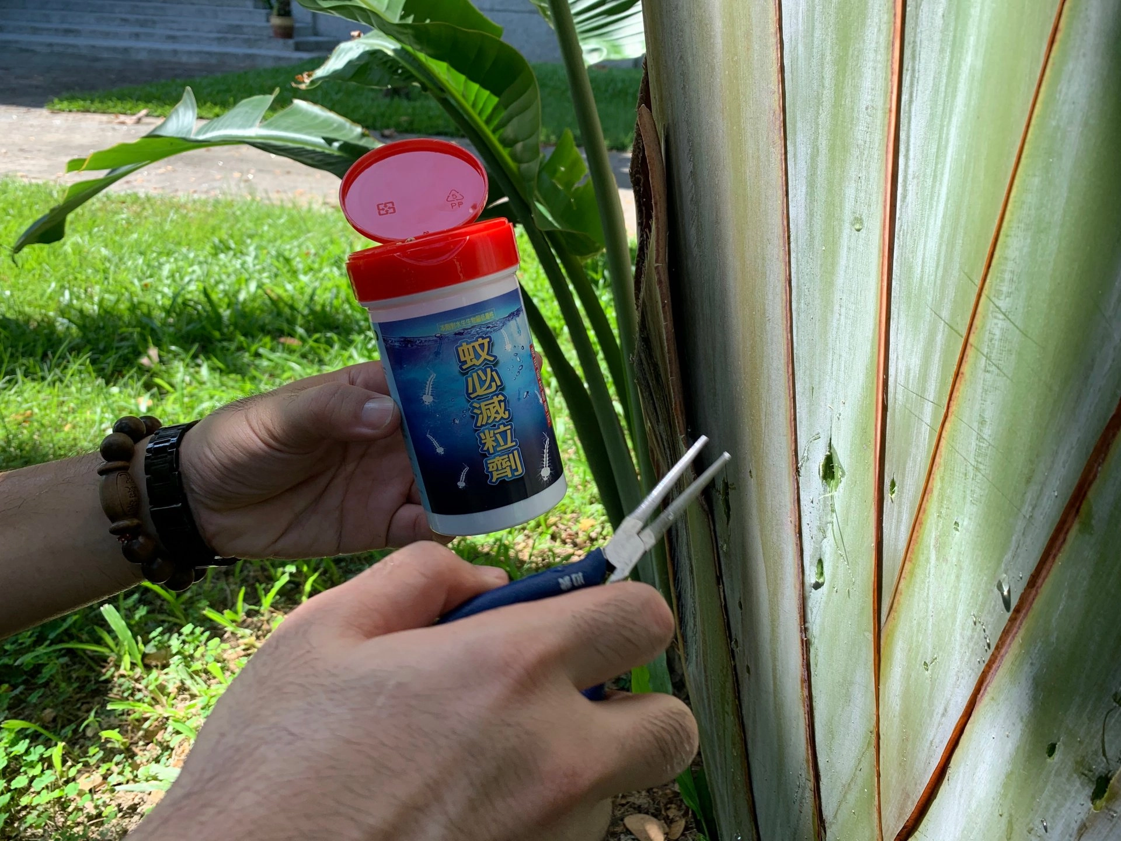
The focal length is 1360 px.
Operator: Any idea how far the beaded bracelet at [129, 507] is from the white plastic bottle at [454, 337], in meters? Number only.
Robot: 0.199
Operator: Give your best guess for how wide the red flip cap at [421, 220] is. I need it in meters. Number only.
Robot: 0.061
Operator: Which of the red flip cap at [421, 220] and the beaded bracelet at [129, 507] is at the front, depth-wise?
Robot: red flip cap
